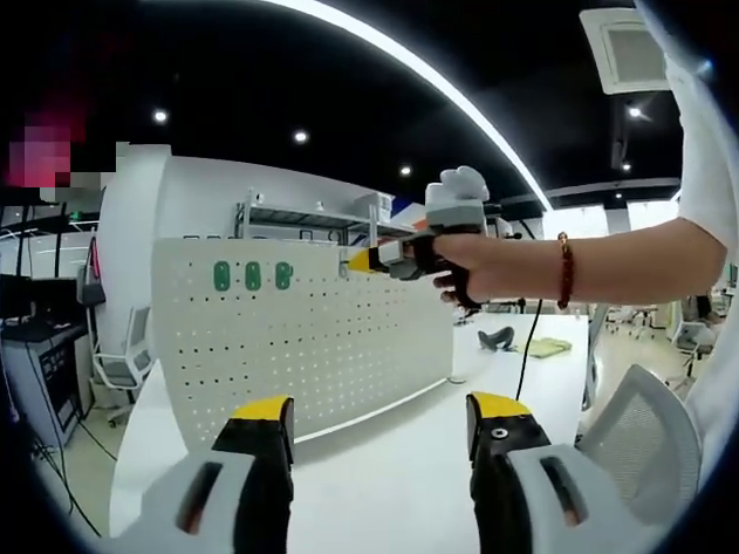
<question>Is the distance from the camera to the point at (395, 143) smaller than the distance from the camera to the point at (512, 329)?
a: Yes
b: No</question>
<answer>b</answer>
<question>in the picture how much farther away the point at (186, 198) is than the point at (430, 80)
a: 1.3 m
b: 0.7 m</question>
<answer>b</answer>
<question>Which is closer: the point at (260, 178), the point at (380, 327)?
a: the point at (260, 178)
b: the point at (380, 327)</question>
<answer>b</answer>
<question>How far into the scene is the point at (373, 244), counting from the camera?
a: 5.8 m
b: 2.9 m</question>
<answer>b</answer>
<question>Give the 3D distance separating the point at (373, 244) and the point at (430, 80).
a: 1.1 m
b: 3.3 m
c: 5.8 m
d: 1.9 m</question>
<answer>d</answer>
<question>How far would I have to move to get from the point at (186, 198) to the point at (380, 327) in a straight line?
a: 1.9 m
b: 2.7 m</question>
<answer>b</answer>
